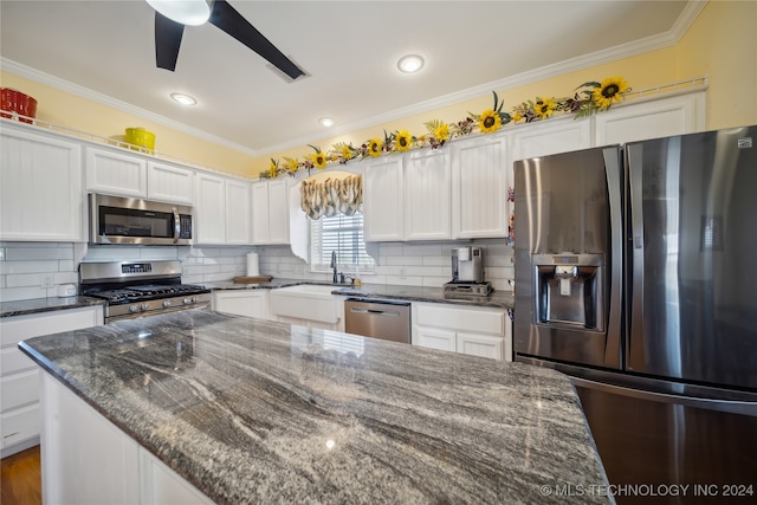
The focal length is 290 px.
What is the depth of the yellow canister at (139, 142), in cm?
277.0
